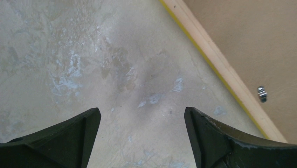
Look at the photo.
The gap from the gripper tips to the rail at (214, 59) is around eleven centimetres.
